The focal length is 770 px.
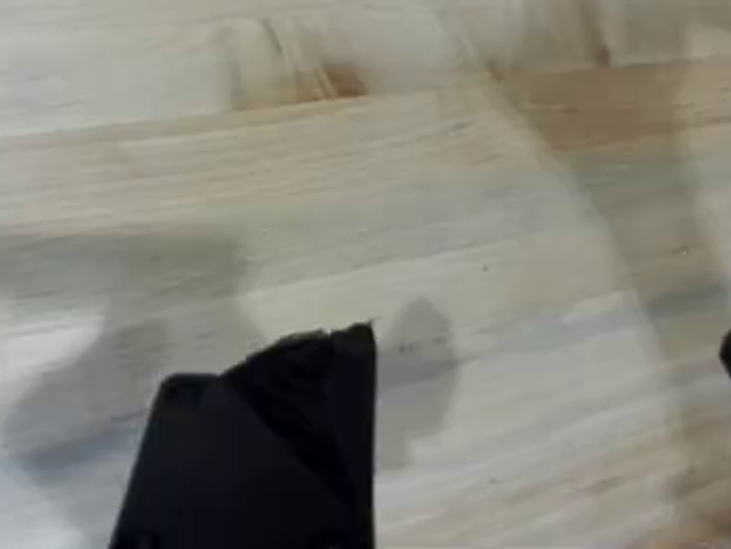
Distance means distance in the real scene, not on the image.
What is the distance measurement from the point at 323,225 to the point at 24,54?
0.163m

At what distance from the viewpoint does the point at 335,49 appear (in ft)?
1.359

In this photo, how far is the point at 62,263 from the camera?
364mm

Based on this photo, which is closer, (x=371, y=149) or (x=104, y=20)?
(x=104, y=20)

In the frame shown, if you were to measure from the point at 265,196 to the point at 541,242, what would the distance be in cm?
16.7

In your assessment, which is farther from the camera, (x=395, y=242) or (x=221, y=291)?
(x=395, y=242)

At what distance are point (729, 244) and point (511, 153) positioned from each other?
0.568ft

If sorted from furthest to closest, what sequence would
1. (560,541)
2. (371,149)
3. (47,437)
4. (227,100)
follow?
(560,541) → (371,149) → (227,100) → (47,437)

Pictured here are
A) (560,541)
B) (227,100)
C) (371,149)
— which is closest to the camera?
(227,100)

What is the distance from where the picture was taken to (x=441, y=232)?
1.424 ft

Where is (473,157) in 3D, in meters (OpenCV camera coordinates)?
(0.062, -0.067, 0.442)

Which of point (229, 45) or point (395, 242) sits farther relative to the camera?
point (395, 242)

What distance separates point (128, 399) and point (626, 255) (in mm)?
304

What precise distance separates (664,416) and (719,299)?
8.6cm

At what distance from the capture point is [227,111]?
0.393 m

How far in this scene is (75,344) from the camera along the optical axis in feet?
1.199

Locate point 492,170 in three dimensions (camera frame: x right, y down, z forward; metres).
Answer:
(0.074, -0.060, 0.446)

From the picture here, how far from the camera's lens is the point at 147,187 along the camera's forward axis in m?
0.379

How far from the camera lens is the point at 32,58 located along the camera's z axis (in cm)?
36.2

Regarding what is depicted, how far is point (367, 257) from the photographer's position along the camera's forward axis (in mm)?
418

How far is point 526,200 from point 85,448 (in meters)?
0.274

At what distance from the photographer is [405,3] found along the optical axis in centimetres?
43.0

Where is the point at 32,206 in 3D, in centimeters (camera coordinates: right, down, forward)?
(-15.4, -3.1, 36.1)
